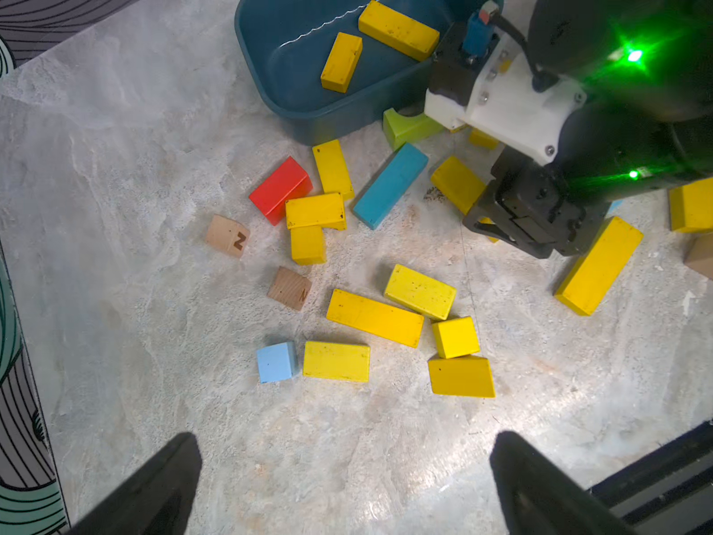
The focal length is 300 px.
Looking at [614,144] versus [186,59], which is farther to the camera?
[186,59]

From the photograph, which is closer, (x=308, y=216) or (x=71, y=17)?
(x=308, y=216)

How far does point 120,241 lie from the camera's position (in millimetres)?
325

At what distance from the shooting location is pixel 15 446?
308 millimetres

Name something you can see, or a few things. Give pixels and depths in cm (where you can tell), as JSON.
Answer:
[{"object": "grey worktop", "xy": [131, 277], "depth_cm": 31.7}, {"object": "red block", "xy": [281, 190], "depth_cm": 29.6}, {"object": "dark blue tub", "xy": [275, 92]}, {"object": "yellow building blocks", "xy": [342, 63], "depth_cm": 33.1}]

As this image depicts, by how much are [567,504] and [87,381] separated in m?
0.404

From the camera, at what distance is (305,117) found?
269mm

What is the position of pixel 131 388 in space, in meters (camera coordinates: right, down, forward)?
(-0.229, 0.115, 0.295)

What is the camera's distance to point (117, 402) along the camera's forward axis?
0.293 meters

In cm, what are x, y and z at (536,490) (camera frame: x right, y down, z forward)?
(4.5, 5.2, 7.6)

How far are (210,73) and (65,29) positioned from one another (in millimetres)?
229

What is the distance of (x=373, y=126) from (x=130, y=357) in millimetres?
346

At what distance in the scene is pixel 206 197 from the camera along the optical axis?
0.329 m

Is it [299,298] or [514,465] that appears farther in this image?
[299,298]

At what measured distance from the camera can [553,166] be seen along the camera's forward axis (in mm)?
199

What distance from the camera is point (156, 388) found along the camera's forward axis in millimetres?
293

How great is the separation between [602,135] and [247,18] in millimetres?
326

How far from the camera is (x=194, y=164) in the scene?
1.108 feet
